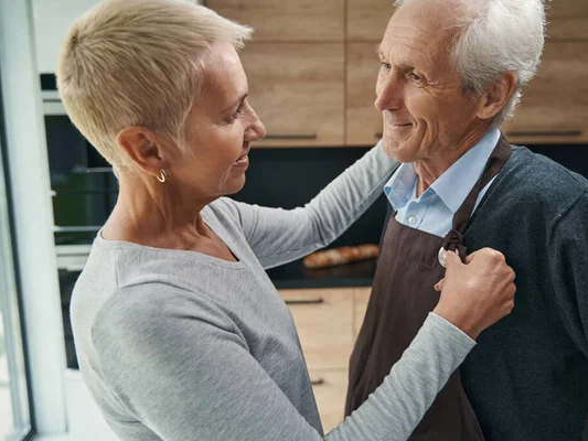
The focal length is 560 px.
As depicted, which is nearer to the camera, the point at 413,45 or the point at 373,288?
the point at 413,45

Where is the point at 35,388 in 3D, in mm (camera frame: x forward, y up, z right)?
(2448, -739, -1134)

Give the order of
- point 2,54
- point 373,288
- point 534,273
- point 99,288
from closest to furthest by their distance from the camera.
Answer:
point 99,288
point 534,273
point 373,288
point 2,54

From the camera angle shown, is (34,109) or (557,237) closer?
(557,237)

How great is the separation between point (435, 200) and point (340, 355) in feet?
4.72

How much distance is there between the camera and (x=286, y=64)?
2.37 meters

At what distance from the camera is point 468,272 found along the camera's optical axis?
2.97 feet

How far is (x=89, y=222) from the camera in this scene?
85.7 inches

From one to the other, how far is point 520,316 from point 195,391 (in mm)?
594

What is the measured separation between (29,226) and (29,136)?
0.37m

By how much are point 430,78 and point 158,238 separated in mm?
549

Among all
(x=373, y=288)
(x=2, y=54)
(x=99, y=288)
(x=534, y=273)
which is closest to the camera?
(x=99, y=288)

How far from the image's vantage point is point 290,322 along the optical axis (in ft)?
3.29

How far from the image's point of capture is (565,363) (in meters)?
1.00

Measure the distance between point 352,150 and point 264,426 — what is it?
2164mm

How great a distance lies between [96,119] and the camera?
754 millimetres

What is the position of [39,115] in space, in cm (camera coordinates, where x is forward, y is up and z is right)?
(219, 41, -100)

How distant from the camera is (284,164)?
2.82 m

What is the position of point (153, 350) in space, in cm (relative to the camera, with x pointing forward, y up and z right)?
(70, -16, -18)

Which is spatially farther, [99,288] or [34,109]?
[34,109]

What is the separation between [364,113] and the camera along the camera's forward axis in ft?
7.99

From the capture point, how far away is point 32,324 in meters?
2.37

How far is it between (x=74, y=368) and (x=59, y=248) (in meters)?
0.52
